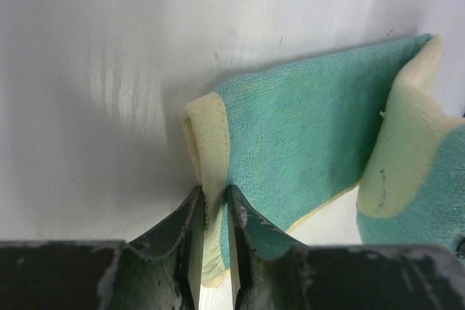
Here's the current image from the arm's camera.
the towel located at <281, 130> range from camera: 15.4 cm
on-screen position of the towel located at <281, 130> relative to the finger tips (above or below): above
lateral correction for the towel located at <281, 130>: right by 3.7 cm
